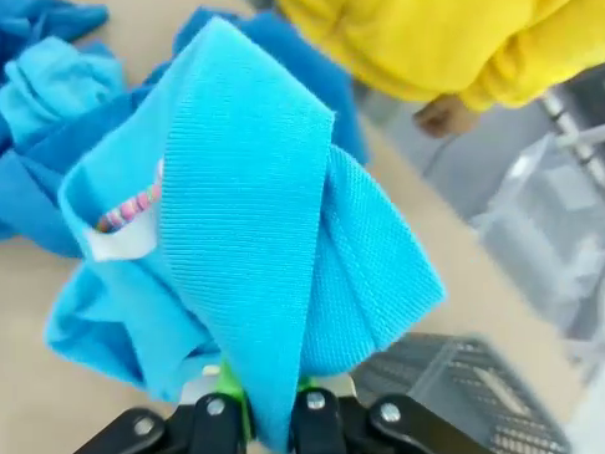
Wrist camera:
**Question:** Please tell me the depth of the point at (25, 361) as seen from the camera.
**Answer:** 35.0 centimeters, roughly.

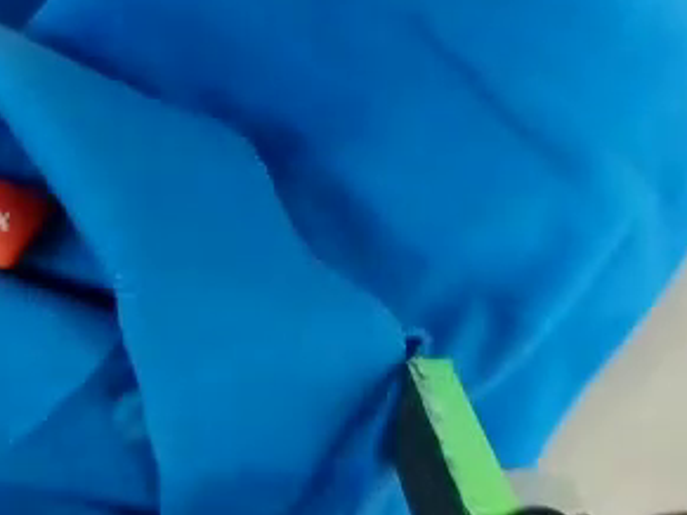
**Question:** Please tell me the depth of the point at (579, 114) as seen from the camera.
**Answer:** 14.7 centimeters, roughly.

